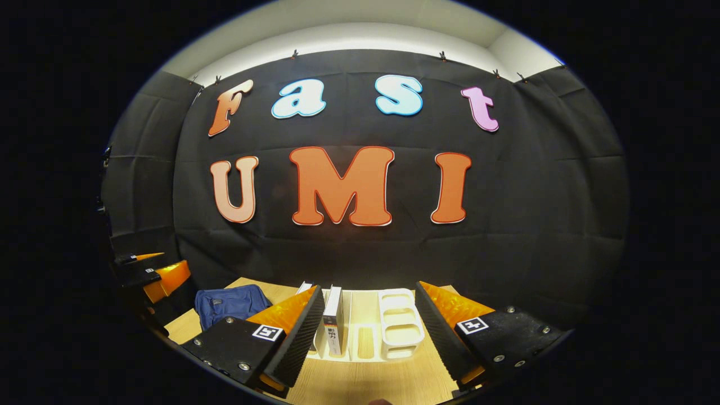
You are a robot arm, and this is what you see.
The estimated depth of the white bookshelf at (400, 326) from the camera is 15.3in.
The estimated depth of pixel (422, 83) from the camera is 22.7in.
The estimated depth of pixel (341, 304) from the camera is 17.6in.
